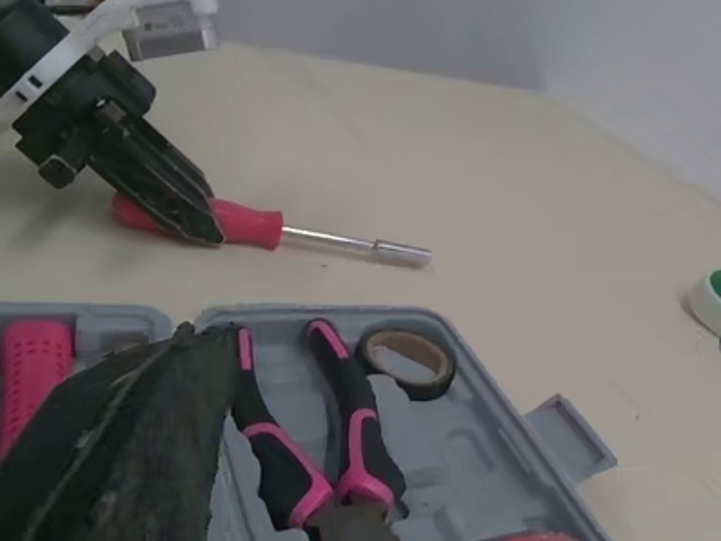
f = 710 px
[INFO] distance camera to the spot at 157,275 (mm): 348
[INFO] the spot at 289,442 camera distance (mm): 254
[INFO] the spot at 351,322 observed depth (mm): 326
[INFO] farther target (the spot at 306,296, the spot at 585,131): spot at 585,131
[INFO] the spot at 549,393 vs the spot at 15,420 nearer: spot at 15,420
